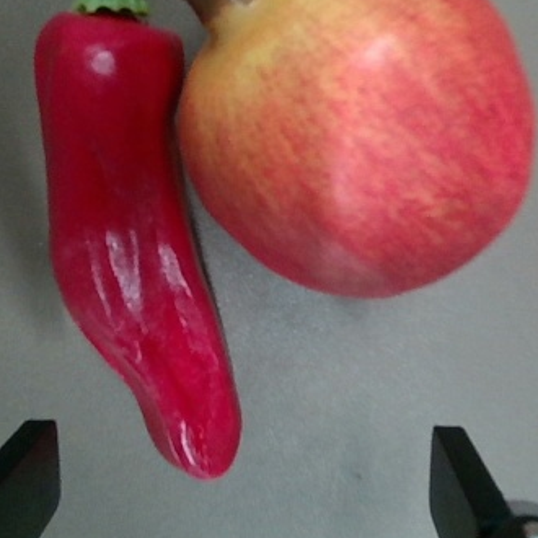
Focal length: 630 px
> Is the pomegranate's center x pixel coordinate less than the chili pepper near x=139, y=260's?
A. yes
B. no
B. no
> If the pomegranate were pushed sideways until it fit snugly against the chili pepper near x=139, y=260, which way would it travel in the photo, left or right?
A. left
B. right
A. left
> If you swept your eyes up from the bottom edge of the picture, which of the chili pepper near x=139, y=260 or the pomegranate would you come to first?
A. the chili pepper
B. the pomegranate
A. the chili pepper
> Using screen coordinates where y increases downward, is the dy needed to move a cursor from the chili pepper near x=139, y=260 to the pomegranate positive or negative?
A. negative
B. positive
A. negative
